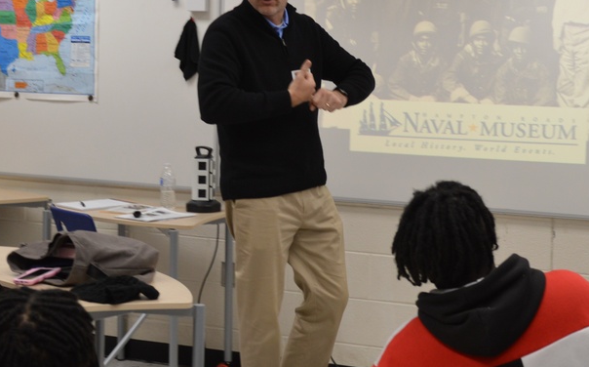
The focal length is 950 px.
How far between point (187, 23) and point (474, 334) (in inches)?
127

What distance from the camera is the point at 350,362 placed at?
15.2 ft

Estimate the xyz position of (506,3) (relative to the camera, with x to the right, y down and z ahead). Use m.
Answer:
(0.94, -0.80, 4.18)

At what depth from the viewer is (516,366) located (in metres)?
1.77

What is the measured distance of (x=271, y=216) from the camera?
3300 millimetres

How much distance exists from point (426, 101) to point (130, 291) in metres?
1.95

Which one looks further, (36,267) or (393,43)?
(393,43)

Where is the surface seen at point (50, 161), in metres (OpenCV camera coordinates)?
(-1.31, -0.12, 5.06)

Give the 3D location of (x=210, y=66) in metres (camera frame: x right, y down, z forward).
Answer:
(-0.29, -0.40, 3.24)

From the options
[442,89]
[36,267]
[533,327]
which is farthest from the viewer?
[442,89]

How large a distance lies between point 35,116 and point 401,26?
2.05 metres

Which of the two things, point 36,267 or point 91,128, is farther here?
point 91,128

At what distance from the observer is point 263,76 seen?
3.35 metres

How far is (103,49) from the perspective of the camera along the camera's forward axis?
4.91m

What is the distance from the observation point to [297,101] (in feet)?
10.4

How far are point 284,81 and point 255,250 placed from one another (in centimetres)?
61

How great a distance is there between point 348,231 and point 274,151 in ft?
4.29

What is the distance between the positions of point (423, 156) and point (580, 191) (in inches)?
27.8

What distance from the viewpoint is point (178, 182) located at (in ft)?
15.7

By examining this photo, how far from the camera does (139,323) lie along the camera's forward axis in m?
4.61

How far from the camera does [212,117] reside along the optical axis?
10.5 ft

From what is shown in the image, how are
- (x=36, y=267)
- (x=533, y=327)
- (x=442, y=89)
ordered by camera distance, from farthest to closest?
1. (x=442, y=89)
2. (x=36, y=267)
3. (x=533, y=327)

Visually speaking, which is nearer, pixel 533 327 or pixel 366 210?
pixel 533 327
